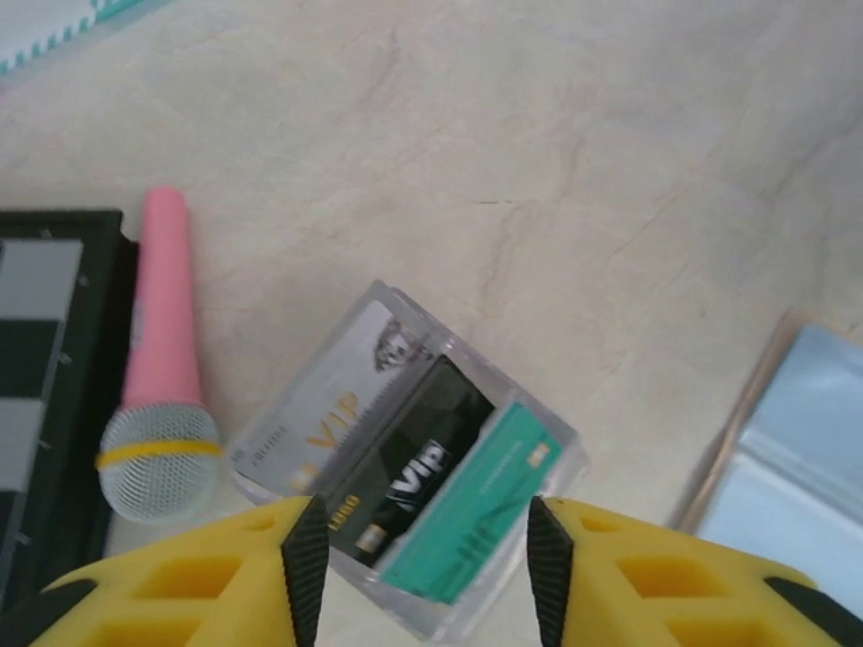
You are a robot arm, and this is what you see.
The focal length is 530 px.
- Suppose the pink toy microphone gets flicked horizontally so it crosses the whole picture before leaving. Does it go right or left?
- right
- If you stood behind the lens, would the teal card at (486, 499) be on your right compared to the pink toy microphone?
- yes
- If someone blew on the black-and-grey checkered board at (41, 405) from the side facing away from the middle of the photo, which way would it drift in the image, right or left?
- right
